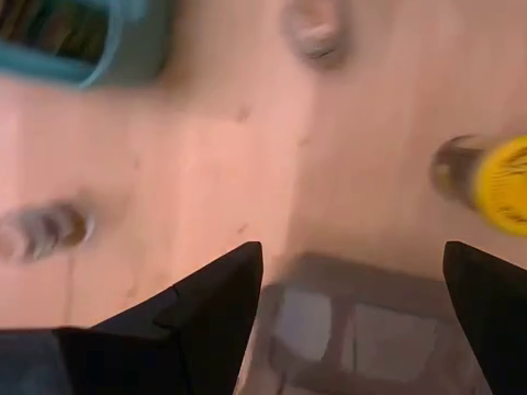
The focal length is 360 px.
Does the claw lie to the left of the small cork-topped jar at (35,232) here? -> No
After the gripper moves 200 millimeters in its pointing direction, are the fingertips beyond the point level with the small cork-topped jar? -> Yes
